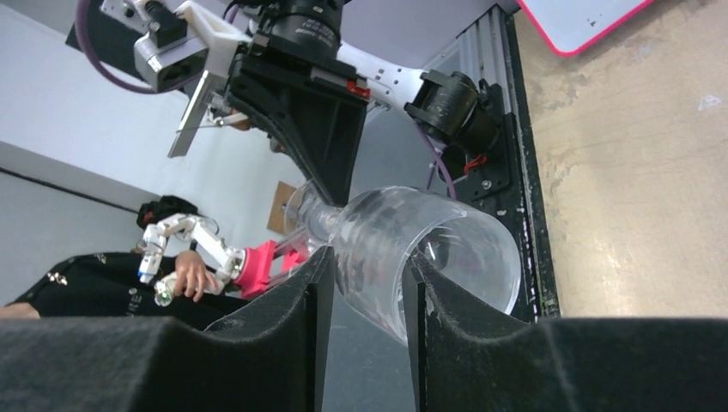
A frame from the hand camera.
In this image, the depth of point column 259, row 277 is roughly 41.1 in.
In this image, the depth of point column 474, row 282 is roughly 6.6 in.
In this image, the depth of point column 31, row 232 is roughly 83.9 in.
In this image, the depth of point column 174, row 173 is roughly 101.0 in.
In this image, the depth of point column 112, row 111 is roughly 95.5 in.
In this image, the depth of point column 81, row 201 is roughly 90.4 in.
